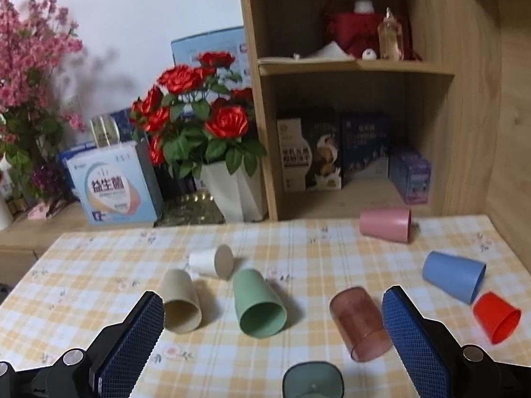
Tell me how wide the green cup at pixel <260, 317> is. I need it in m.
Something like 0.064 metres.
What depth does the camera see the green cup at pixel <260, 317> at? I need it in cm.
Depth: 45.7 centimetres.
